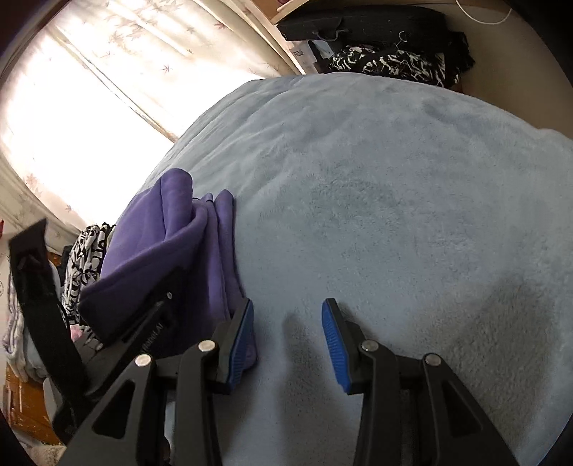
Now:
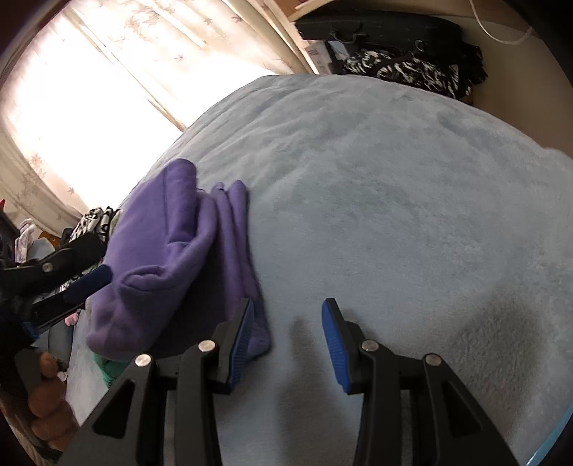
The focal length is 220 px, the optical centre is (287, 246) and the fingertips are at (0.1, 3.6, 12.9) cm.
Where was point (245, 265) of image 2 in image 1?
[233, 279]
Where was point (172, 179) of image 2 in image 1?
[167, 190]
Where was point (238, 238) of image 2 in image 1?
[225, 251]
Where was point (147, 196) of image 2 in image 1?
[143, 209]
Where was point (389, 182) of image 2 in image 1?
[372, 181]
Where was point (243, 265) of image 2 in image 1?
[230, 279]
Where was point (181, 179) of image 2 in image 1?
[175, 189]
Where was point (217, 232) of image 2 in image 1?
[206, 245]
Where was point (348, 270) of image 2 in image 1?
[334, 277]
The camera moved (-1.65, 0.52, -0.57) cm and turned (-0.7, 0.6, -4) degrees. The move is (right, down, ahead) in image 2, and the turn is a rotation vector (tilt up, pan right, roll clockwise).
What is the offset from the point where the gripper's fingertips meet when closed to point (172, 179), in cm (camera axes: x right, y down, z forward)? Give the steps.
In image 1: (167, 190)
Lens distortion: too large to triangulate
Depth: about 23.5 cm
Right of the camera: about -14.1 cm
Down from the camera: about -8.3 cm
Offset = (right, down, depth) - fingertips = (-14.1, -8.3, 23.5) - (0.1, 3.6, 12.9) = (-14.2, -11.9, 10.6) cm
Between the fingers? no
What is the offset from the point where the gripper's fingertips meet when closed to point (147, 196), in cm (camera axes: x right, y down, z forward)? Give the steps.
In image 1: (143, 209)
Lens distortion: too large to triangulate
Depth: about 23.9 cm
Right of the camera: about -18.3 cm
Down from the camera: about -6.5 cm
Offset = (right, down, depth) - fingertips = (-18.3, -6.5, 23.9) - (0.1, 3.6, 12.9) = (-18.4, -10.1, 11.0) cm
Between the fingers? no
